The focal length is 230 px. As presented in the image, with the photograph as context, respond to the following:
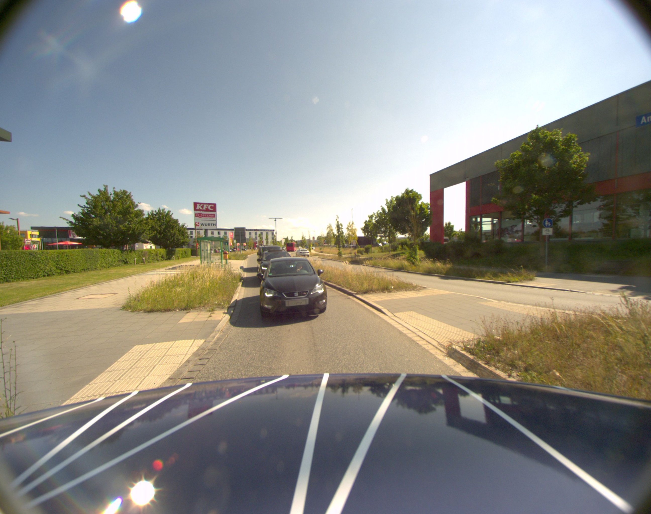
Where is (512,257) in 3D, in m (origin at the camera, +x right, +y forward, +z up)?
(14.55, 17.88, 0.18)

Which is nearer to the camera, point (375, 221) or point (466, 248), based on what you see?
point (466, 248)

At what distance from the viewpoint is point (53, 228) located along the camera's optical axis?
5248cm

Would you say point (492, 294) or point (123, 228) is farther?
point (123, 228)

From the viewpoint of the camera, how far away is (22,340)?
448 centimetres

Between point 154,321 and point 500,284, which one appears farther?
point 500,284

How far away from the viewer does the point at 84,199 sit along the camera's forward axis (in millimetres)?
18519

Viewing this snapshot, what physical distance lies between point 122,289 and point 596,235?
33.6m

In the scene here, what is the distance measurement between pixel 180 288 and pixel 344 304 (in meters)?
6.09

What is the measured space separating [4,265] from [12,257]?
1.47 ft

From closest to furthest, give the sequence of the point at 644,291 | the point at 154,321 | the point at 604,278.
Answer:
the point at 154,321 < the point at 644,291 < the point at 604,278

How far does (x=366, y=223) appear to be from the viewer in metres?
36.6

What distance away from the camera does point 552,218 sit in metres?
15.1

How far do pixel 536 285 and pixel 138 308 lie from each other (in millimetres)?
14892

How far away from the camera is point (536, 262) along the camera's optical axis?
1568cm

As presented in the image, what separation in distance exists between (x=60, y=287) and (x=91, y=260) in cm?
697

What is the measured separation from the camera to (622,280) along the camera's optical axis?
10344mm

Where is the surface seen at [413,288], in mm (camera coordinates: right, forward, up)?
(3349, 8877, -1121)

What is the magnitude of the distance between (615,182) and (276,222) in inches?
1578

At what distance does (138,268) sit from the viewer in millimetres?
17822

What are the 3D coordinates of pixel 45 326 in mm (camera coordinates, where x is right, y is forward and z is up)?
(-6458, 5248, -1542)

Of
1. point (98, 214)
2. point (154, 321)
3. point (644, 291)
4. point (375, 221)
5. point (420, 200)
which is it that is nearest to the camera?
point (154, 321)

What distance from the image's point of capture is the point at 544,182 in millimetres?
14139
